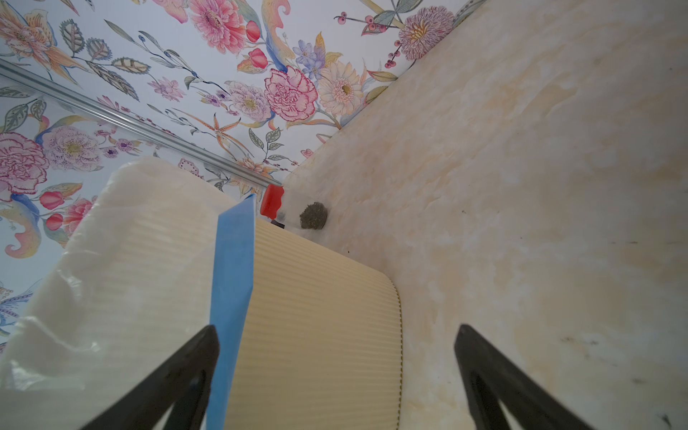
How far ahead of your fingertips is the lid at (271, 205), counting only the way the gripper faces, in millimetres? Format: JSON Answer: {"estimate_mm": 377}
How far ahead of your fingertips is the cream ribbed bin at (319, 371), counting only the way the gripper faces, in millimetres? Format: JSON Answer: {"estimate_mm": 65}
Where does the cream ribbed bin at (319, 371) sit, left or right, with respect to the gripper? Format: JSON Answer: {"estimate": "left"}
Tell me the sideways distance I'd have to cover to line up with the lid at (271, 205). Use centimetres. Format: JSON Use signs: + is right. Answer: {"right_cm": -13.7}
